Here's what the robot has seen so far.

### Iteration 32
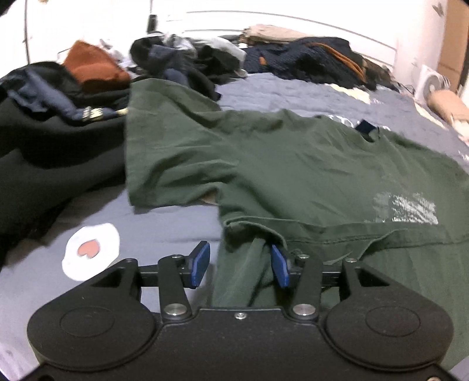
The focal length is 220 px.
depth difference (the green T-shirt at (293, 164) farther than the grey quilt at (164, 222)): 6.9 centimeters
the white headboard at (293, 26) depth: 121.1 centimeters
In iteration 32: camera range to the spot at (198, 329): 5.3 centimeters
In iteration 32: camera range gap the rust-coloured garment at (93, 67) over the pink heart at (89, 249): 9.5 centimeters

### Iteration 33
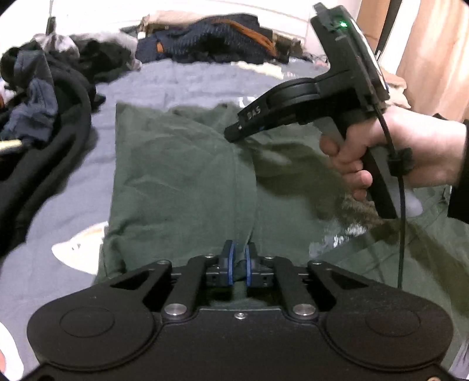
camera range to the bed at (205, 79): 47.1 centimeters
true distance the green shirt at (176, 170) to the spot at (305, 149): 17.9 centimeters
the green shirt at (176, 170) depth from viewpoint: 20.1 centimeters
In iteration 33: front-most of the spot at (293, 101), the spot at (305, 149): the spot at (293, 101)
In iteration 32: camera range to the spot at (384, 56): 122.8 centimeters
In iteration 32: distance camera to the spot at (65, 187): 17.4 centimeters
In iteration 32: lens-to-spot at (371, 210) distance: 23.1 centimeters
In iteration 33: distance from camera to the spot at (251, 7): 115.5 centimeters
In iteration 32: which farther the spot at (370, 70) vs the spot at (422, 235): the spot at (370, 70)
